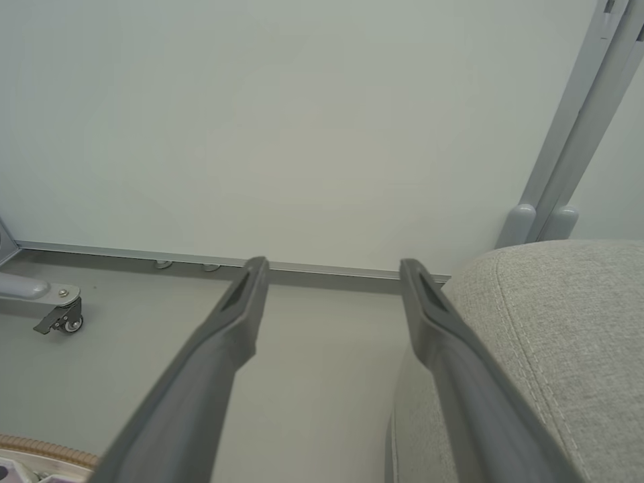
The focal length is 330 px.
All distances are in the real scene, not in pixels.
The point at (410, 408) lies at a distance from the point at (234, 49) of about 44.7cm.
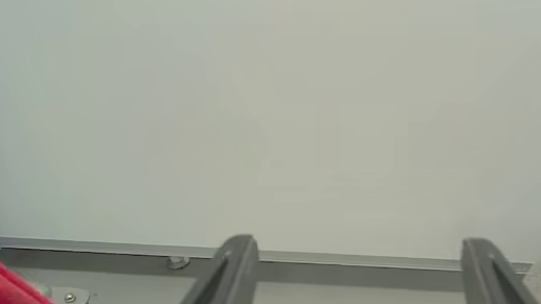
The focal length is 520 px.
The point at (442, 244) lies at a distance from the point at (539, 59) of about 27.9cm.
